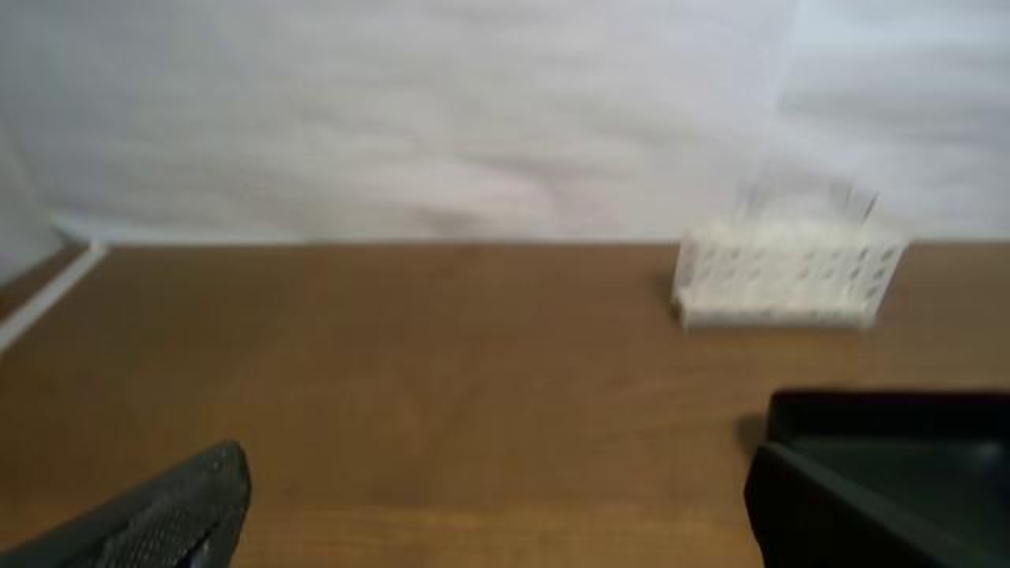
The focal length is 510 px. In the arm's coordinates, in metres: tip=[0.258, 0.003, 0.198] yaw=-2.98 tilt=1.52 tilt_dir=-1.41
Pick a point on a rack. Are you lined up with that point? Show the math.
Rack: pixel (788, 272)
Where the gripper would land if lowered vertically: below the image
Offset right in the image ≈ 0.239 m
Offset up in the image ≈ 0.351 m
Image right, in the arm's axes = (cos(yaw), sin(yaw)) = (cos(-2.98), sin(-2.98)) = (-0.987, -0.161)
Image up, in the arm's axes = (-sin(yaw), cos(yaw)) = (0.161, -0.987)
Move = offset right × image right + offset up × image up = 0.239 × (-0.987, -0.161) + 0.351 × (0.161, -0.987) = (-0.179, -0.385) m
Goal = tip + move = (0.258, 0.003) + (-0.179, -0.385) = (0.079, -0.382) m
Length of the move = √((-0.179)² + (-0.385)²) = 0.425 m
Lined up (within 0.02 m)? 0.425 ≥ 0.02, so no
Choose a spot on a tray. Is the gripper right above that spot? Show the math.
Tray: pixel (900, 434)
Where the gripper would land if lowered vertically: below the image
Offset right in the image ≈ 0.268 m
Offset up in the image ≈ 0.209 m
Image right, in the arm's axes = (cos(yaw), sin(yaw)) = (cos(-2.98), sin(-2.98)) = (-0.987, -0.161)
Image up, in the arm's axes = (-sin(yaw), cos(yaw)) = (0.161, -0.987)
Move = offset right × image right + offset up × image up = 0.268 × (-0.987, -0.161) + 0.209 × (0.161, -0.987) = (-0.231, -0.249) m
Goal = tip + move = (0.258, 0.003) + (-0.231, -0.249) = (0.027, -0.246) m
Length of the move = √((-0.231)² + (-0.249)²) = 0.340 m
Lined up (within 0.02 m)? 0.340 ≥ 0.02, so no
